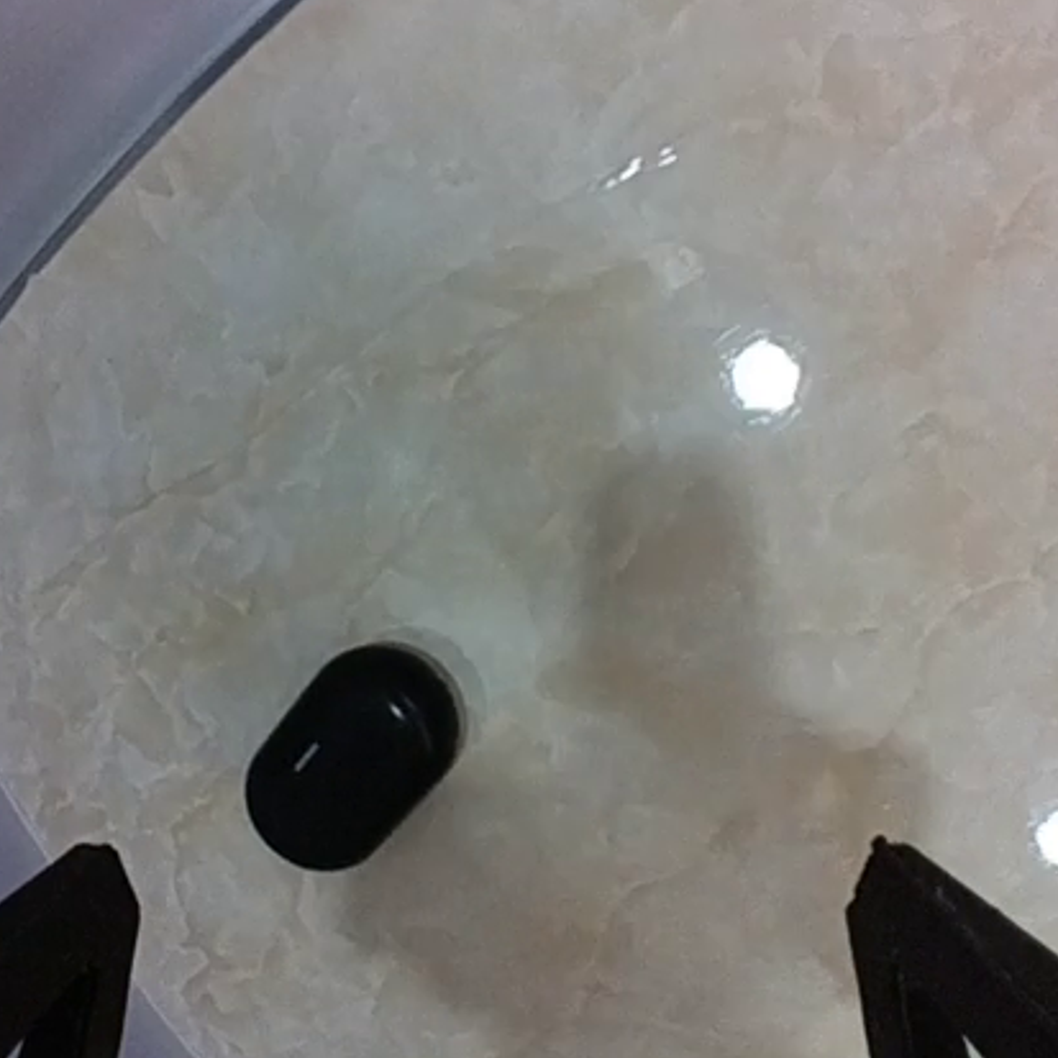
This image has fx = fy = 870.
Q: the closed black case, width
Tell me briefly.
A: roughly 1.5 inches
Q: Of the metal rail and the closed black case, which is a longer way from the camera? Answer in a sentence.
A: The metal rail, it's more distant.
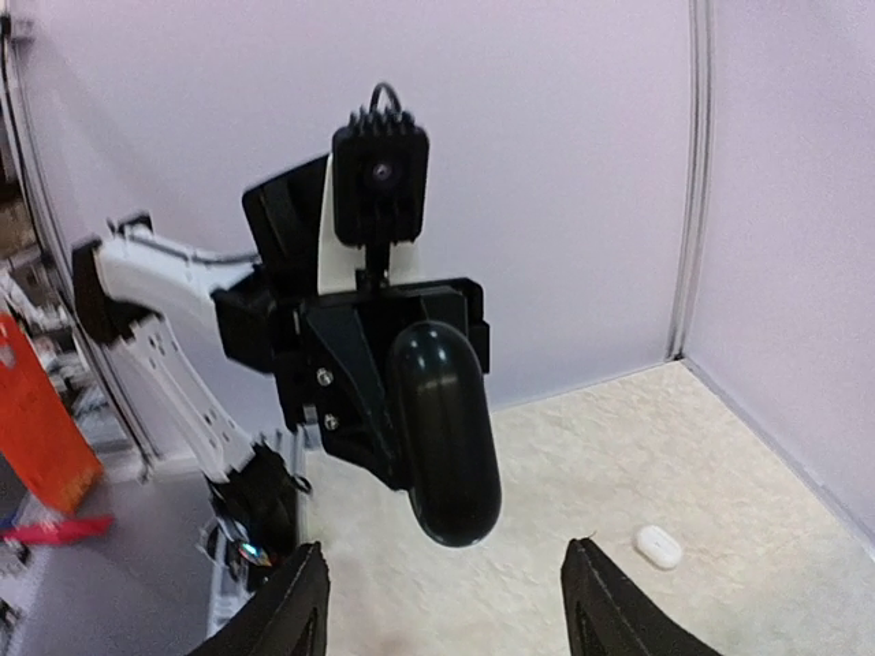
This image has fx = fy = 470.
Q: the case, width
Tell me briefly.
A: roughly 1.0 inches
